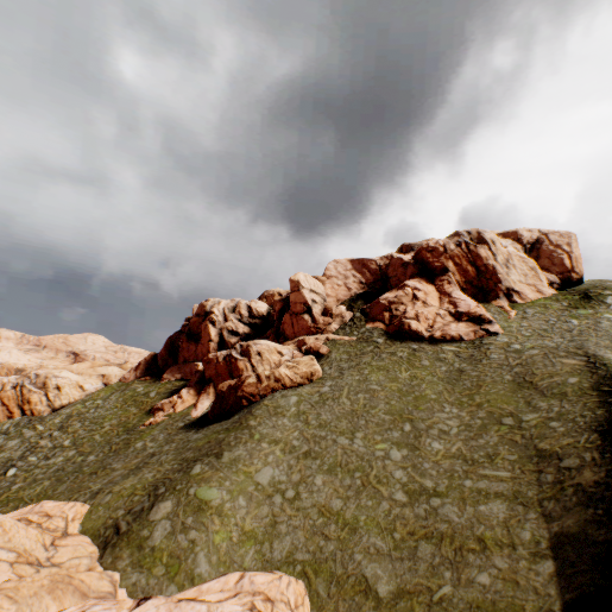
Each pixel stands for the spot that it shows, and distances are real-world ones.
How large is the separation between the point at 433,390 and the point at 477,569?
17.5 m

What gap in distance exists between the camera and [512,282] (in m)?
50.0

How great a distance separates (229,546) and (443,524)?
37.3 ft

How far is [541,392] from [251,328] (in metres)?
41.5

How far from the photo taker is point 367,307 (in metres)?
49.4

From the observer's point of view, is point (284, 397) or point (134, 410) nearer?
point (284, 397)

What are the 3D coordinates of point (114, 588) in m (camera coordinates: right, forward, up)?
(-8.14, 15.74, -12.09)

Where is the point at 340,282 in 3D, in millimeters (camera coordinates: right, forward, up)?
(5238, 57192, 3338)

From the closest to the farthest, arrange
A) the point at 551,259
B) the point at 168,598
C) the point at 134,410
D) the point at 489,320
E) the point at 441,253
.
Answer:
1. the point at 168,598
2. the point at 489,320
3. the point at 134,410
4. the point at 441,253
5. the point at 551,259

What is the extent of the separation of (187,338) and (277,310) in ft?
47.3

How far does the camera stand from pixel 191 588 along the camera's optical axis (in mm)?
16839

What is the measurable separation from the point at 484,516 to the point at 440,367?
18542 millimetres

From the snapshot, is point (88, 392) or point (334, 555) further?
point (88, 392)

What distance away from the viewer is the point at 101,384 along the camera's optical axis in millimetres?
57820

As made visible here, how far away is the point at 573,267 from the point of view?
175 feet

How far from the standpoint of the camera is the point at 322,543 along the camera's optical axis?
63.2 feet

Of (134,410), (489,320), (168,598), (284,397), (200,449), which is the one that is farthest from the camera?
(134,410)

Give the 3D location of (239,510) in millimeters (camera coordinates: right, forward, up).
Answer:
(-3883, 21592, -12015)

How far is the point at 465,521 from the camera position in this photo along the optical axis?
60.7ft

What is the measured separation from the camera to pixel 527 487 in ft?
64.0

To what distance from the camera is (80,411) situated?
4876 cm

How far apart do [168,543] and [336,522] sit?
914 cm

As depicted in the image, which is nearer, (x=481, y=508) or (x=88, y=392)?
(x=481, y=508)
